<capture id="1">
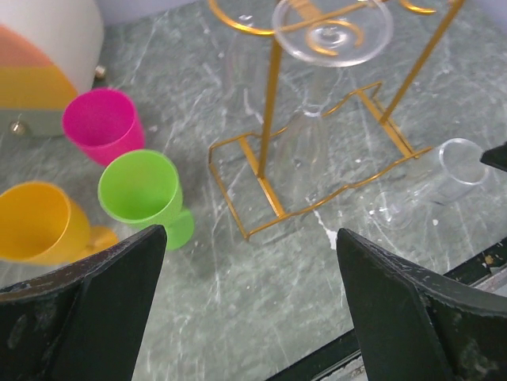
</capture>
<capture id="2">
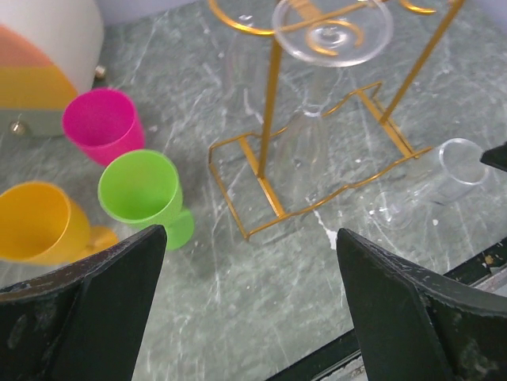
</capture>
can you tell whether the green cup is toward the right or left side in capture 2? left
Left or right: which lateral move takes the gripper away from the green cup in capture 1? right
